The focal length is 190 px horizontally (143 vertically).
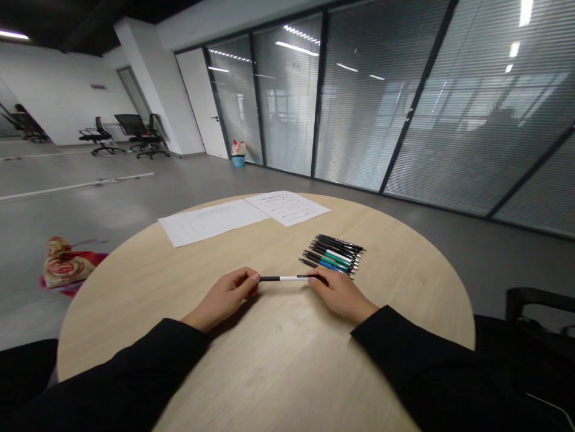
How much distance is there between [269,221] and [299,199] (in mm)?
222

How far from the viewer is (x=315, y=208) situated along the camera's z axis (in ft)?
2.42

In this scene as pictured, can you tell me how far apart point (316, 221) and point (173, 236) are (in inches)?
17.22

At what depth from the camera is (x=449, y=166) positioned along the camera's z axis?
2.89m

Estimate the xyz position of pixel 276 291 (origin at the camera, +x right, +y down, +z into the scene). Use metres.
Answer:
(-0.020, 0.204, 0.397)

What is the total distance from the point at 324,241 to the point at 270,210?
279 mm

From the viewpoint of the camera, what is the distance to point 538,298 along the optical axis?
0.51m

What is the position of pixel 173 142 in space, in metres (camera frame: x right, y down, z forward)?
(-2.830, -2.460, 5.085)

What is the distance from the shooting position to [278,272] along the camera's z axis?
444 mm

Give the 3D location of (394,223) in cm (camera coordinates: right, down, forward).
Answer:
(37.0, 3.2, 64.1)

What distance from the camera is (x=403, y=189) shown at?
2488 millimetres

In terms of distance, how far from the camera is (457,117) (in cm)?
710.3

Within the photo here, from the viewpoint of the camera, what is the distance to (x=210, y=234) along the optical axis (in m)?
0.59

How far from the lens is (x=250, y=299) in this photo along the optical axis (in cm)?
38.3

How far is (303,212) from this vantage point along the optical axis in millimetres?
710
